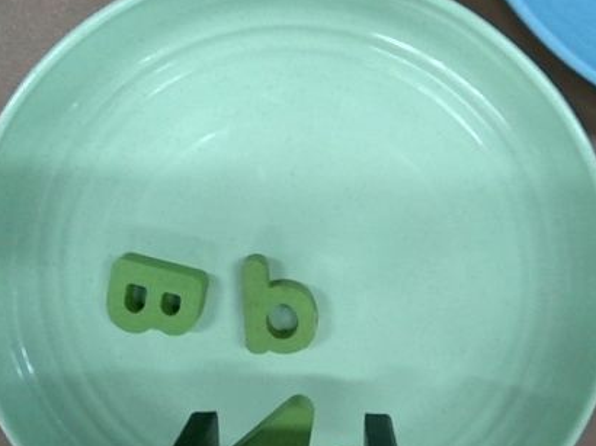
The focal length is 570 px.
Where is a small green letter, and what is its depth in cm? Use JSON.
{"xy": [279, 310], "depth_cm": 18.7}
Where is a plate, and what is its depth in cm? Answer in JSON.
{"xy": [314, 115], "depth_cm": 17.7}
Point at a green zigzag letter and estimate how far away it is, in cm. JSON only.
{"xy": [279, 440], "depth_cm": 14.4}
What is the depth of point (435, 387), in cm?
19.6
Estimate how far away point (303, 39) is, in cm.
16.7
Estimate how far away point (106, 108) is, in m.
0.17
